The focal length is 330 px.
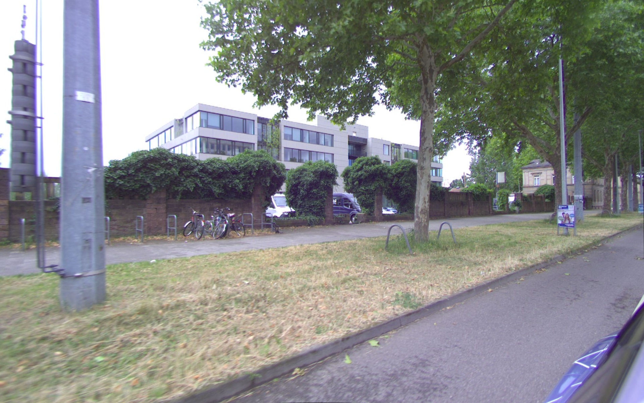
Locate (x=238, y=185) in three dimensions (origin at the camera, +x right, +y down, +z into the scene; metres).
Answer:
(-3.65, -0.52, 15.34)

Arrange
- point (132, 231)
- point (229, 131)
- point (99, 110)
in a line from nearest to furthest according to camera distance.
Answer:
point (99, 110) < point (132, 231) < point (229, 131)

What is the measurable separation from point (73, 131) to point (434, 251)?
320 inches

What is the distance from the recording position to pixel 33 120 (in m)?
4.22

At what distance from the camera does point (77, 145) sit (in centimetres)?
436

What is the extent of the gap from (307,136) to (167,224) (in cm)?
5160

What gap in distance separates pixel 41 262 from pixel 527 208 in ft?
159

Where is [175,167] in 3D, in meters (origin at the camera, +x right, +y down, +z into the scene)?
(-5.86, -1.21, 13.71)

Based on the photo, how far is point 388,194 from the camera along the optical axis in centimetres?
2564

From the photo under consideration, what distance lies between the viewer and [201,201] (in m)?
14.7

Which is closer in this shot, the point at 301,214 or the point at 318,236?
the point at 318,236

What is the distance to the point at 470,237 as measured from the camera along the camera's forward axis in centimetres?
1218

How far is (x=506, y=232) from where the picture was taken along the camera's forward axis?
47.1 ft

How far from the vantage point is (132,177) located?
12.8m

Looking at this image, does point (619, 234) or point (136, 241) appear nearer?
point (136, 241)

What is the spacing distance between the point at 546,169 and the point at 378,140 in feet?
127

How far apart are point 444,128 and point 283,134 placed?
120 ft

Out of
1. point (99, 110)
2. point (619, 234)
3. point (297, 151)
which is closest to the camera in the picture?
point (99, 110)

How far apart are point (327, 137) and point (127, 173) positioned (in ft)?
188

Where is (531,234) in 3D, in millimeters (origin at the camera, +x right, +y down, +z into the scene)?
(8680, 1423, 13498)

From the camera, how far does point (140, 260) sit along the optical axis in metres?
7.85

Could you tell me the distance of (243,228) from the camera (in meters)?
14.7

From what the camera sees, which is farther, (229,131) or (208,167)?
(229,131)
